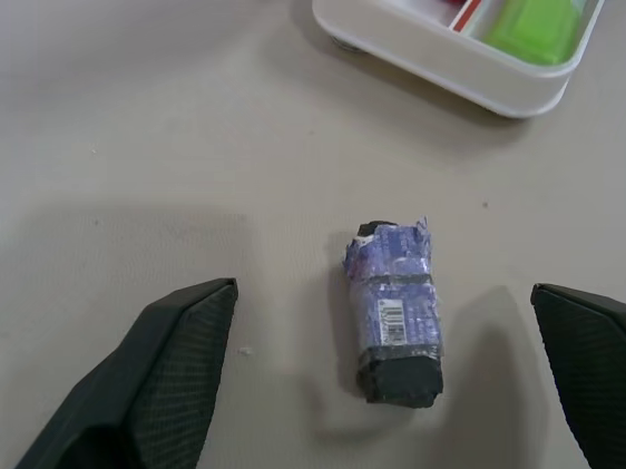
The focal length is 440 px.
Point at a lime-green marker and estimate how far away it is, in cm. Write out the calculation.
Pixel: (536, 30)
Edges: (489, 32), (577, 32)
Apparent span = 577 - 489 = 88 px
Real span ~ 2.7 cm
Depth = focal length * real span / apparent span = 440 * 2.7 / 88 = 13.5 cm
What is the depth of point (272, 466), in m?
0.090
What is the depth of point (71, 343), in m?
0.095
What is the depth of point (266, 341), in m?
0.101
